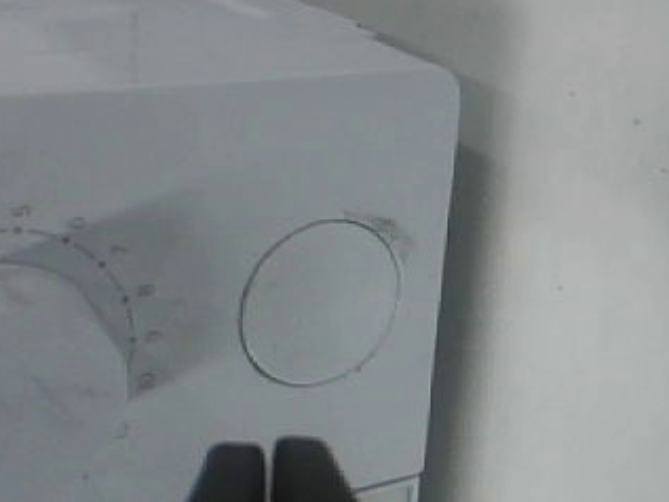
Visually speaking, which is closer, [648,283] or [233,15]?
[648,283]

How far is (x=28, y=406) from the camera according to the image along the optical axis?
0.163 metres

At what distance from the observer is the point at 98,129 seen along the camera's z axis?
172 millimetres

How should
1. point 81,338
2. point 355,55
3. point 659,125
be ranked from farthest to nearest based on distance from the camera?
point 355,55 → point 659,125 → point 81,338

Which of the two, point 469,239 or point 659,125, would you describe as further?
point 469,239

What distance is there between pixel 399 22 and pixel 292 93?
7.3cm

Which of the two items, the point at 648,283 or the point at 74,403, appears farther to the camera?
the point at 648,283

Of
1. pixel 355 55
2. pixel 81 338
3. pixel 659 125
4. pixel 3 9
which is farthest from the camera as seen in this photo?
pixel 3 9

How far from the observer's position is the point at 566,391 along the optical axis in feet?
0.702

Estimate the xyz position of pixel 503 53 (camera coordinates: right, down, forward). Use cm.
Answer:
(3.5, -4.1, 22.0)

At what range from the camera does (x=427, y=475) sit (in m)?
0.262

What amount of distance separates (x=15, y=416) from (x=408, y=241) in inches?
3.31

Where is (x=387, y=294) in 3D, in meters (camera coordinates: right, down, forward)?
(0.010, 0.009, 0.211)

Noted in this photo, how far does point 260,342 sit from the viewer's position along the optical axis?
20.0 centimetres

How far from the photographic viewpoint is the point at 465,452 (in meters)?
0.248

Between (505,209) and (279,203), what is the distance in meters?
0.056

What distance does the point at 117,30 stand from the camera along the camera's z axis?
8.50 inches

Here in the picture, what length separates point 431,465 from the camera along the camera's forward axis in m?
0.261

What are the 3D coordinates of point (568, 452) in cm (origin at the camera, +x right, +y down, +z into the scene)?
(4.7, 4.0, 21.6)

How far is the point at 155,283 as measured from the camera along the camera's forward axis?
185 mm

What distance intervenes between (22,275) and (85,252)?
13mm

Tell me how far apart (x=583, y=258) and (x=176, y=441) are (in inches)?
3.35

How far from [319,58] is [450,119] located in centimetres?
2.8
